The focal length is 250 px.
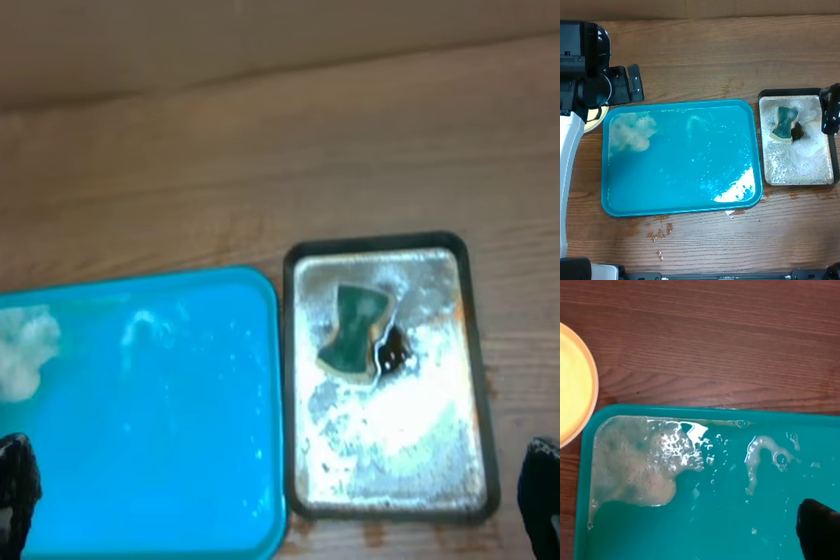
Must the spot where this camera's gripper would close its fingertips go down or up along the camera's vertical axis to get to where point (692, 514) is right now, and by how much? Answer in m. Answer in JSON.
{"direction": "down", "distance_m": 0.094}

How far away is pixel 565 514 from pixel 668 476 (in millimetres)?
142

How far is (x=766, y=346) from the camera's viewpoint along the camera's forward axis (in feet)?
1.291

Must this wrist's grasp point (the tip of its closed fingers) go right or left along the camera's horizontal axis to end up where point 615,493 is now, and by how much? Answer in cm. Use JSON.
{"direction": "left", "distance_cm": 10.1}

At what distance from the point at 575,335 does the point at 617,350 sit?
5.9 centimetres

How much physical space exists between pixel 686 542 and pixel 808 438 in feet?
0.754

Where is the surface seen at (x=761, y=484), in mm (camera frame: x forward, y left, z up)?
(366, -85, -92)

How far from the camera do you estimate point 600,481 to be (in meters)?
0.320

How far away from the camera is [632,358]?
1.154 ft

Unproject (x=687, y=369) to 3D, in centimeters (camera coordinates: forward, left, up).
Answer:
(36.6, 1.9, 7.4)

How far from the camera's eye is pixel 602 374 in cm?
34.1

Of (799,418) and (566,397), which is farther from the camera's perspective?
(799,418)

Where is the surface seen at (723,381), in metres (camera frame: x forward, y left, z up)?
(0.374, -0.034, 0.056)

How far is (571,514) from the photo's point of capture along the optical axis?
0.313m

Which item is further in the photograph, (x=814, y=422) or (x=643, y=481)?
(x=814, y=422)

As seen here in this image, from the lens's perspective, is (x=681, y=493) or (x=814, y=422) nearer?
(x=681, y=493)

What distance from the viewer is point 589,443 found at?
0.318m

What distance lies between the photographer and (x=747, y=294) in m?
0.396

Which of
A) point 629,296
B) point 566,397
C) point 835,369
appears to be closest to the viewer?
point 566,397

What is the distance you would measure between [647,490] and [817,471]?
24.7 centimetres

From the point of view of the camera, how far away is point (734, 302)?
0.390 metres

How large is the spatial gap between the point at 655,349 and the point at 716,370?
94mm

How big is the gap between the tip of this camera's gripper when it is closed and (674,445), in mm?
253

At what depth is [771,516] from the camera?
36.5 cm

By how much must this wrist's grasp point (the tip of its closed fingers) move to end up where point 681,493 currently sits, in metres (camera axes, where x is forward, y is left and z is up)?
(0.247, 0.015, -0.066)

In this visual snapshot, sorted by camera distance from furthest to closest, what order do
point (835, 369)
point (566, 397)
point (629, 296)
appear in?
point (835, 369), point (629, 296), point (566, 397)

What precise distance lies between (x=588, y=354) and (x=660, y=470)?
179 mm
